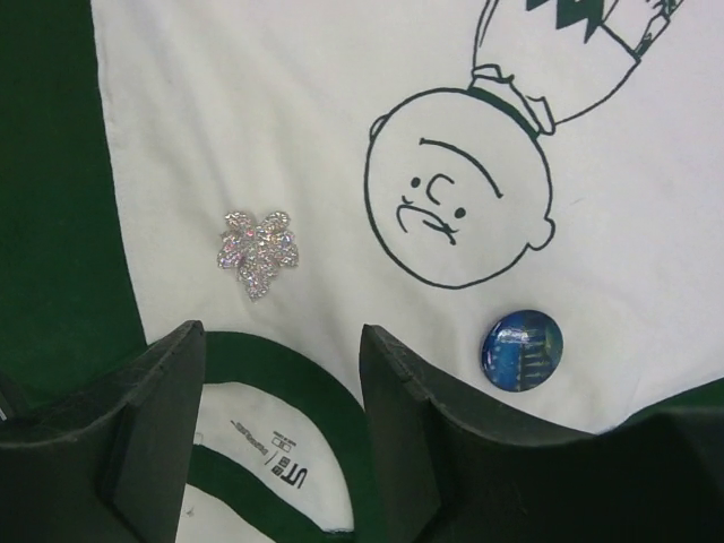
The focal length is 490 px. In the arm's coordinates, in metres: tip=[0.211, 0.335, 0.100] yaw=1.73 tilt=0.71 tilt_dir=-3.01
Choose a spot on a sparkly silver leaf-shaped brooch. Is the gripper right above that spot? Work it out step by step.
Sparkly silver leaf-shaped brooch: pixel (259, 252)
Going straight down, the gripper lands at: (277, 277)
Error right in the picture ~ -0.009 m
Error up in the picture ~ 0.013 m
Picture right, in the arm's axes = (cos(yaw), sin(yaw)) = (cos(1.73), sin(1.73)) = (-0.159, 0.987)
Picture up, in the arm's axes = (-sin(yaw), cos(yaw)) = (-0.987, -0.159)
Move = error right * picture right + error up * picture up = -0.009 * (-0.159, 0.987) + 0.013 * (-0.987, -0.159) = (-0.011, -0.011) m
Goal = tip + move = (0.211, 0.335) + (-0.011, -0.011) = (0.200, 0.324) m
Length of the move = sqrt((-0.011)**2 + (-0.011)**2) = 0.016 m
Lined up (within 0.02 m)? 0.016 < 0.02, so yes
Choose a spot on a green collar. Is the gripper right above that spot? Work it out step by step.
Green collar: pixel (267, 354)
Going straight down, the gripper lands at: (277, 277)
Error right in the picture ~ -0.005 m
Error up in the picture ~ -0.039 m
Picture right, in the arm's axes = (cos(yaw), sin(yaw)) = (cos(1.73), sin(1.73)) = (-0.159, 0.987)
Picture up, in the arm's axes = (-sin(yaw), cos(yaw)) = (-0.987, -0.159)
Move = error right * picture right + error up * picture up = -0.005 * (-0.159, 0.987) + (-0.039) * (-0.987, -0.159) = (0.039, 0.001) m
Goal = tip + move = (0.211, 0.335) + (0.039, 0.001) = (0.250, 0.336) m
Length of the move = sqrt(0.039**2 + 0.001**2) = 0.039 m
Lined up (within 0.02 m)? 0.039 >= 0.02, so no
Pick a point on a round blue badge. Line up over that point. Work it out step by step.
Round blue badge: pixel (524, 352)
Going straight down, the gripper lands at: (277, 277)
Error right in the picture ~ 0.124 m
Error up in the picture ~ -0.037 m
Picture right, in the arm's axes = (cos(yaw), sin(yaw)) = (cos(1.73), sin(1.73)) = (-0.159, 0.987)
Picture up, in the arm's axes = (-sin(yaw), cos(yaw)) = (-0.987, -0.159)
Move = error right * picture right + error up * picture up = 0.124 * (-0.159, 0.987) + (-0.037) * (-0.987, -0.159) = (0.017, 0.128) m
Goal = tip + move = (0.211, 0.335) + (0.017, 0.128) = (0.228, 0.463) m
Length of the move = sqrt(0.017**2 + 0.128**2) = 0.129 m
Lined up before moving (within 0.02 m)? 0.129 >= 0.02, so no
